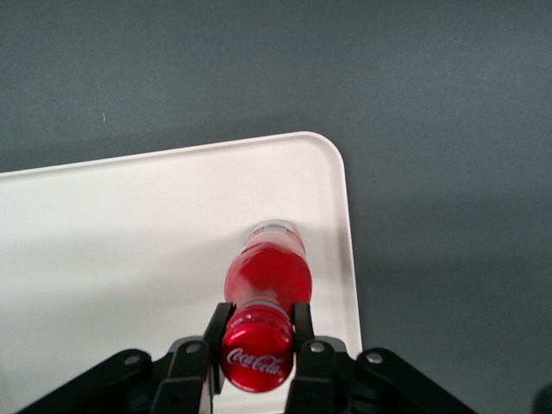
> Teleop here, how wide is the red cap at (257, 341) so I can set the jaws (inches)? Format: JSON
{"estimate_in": 1.0}
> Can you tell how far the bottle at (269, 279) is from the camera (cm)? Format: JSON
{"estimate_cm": 15.5}
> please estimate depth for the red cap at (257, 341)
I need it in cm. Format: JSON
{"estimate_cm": 11.2}
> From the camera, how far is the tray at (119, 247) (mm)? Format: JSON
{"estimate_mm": 303}
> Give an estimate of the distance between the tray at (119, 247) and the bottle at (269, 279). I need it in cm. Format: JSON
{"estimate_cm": 20.5}
